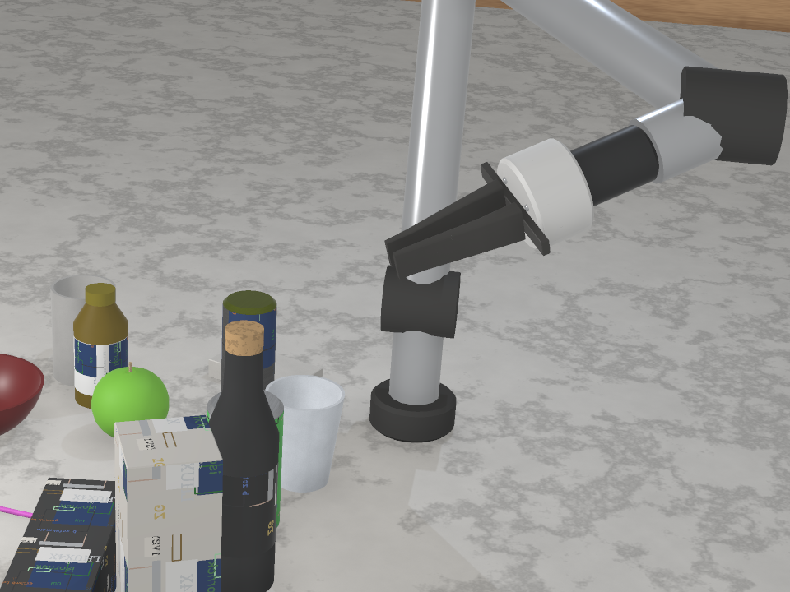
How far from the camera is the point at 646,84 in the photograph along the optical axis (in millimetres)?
1125

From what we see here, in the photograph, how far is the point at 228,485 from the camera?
1.162 metres

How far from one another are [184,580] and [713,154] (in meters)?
0.498

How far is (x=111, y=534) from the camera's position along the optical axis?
1.166m

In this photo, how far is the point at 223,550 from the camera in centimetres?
118.7

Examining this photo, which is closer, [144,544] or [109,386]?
[144,544]

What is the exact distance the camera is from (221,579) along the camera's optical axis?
3.930 feet

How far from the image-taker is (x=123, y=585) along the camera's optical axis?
3.616ft

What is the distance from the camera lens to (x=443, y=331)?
143.1 centimetres

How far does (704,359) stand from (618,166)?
0.702m

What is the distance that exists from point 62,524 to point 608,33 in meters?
0.586

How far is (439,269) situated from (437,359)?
9.5cm

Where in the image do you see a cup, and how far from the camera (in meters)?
(308, 429), 1.331 meters

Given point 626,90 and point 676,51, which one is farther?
point 626,90

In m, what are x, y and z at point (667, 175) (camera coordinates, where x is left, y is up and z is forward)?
(-0.198, 0.087, 1.062)

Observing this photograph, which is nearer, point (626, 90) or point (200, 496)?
point (200, 496)

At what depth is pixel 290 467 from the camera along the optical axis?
1353 mm

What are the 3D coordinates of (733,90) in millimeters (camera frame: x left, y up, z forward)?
(-243, 148, 1054)
